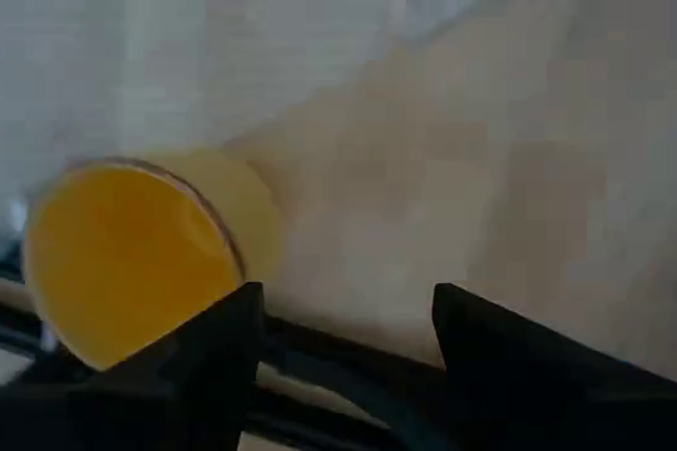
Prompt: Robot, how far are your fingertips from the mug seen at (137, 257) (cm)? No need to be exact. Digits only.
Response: 13

